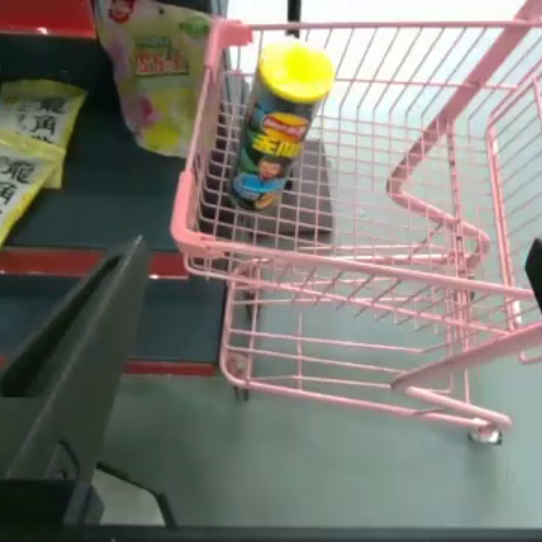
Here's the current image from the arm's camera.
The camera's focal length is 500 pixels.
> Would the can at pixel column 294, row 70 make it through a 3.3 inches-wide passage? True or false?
True
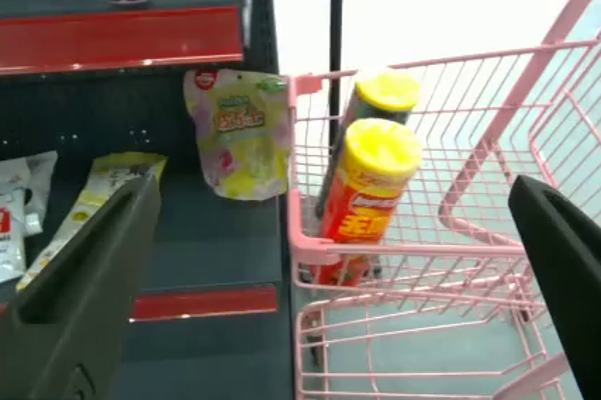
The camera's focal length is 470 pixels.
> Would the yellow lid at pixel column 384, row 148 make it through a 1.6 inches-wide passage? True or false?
False
